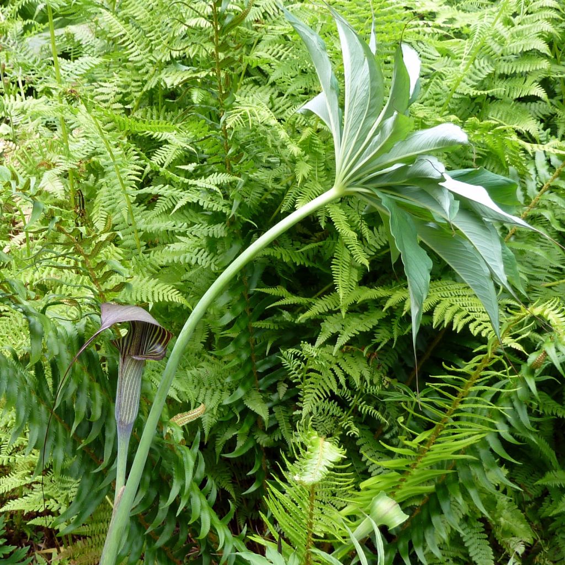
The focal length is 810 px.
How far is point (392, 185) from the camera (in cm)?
77.6
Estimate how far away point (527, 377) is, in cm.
95.4
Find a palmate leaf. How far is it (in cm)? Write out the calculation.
Location: (412, 172)
Edge pixels: (288, 14), (497, 333)
Size in pixels = √((497 − 288)² + (333 − 14)²) = 381 px
Physical size ≈ 35.8 cm
Distance = focal length × physical size / size in pixels = 810 × 35.8 / 381 = 76.1 cm
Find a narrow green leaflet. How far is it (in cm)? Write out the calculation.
Location: (358, 90)
Edge pixels: (334, 10), (360, 148)
Size in pixels = √((360 − 334)² + (148 − 10)²) = 140 px
Physical size ≈ 13.6 cm
Distance = focal length × physical size / size in pixels = 810 × 13.6 / 140 = 78.7 cm
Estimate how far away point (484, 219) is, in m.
0.75
